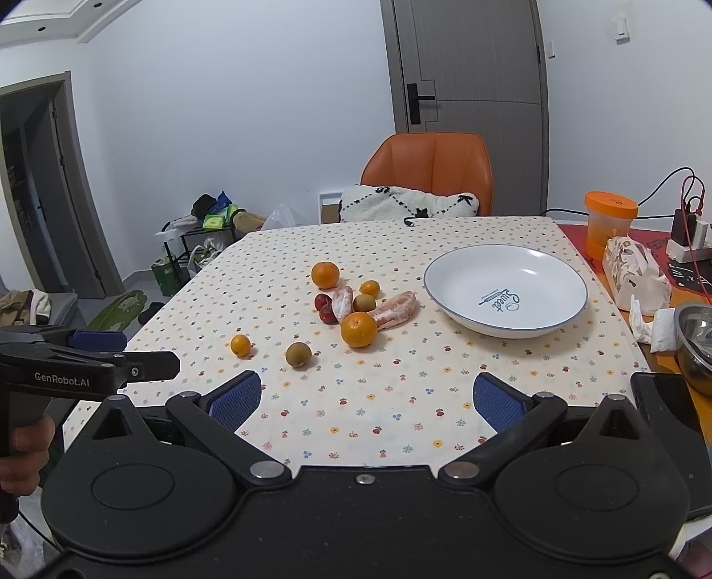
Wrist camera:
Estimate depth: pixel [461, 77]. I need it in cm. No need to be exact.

146

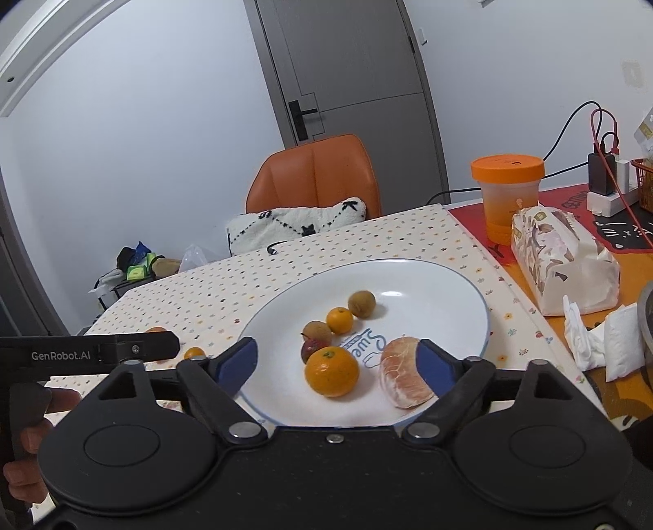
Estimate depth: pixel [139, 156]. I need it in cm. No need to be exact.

154

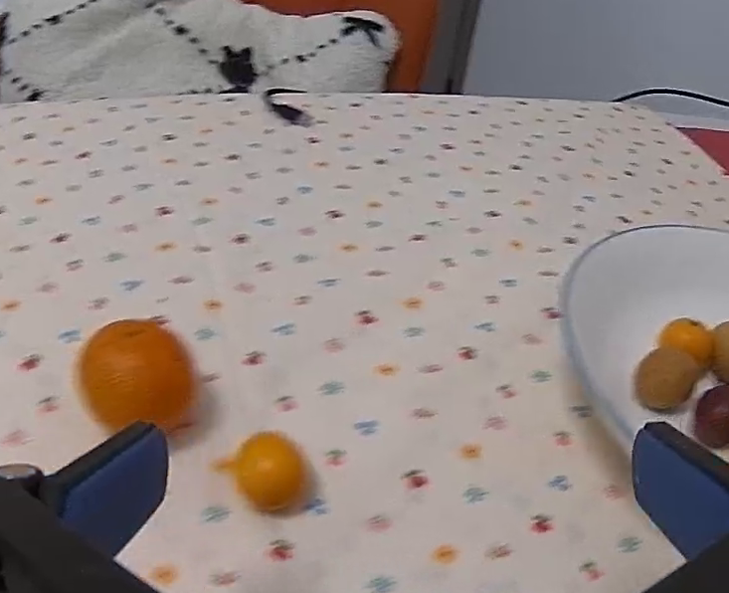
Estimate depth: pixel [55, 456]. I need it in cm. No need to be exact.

23

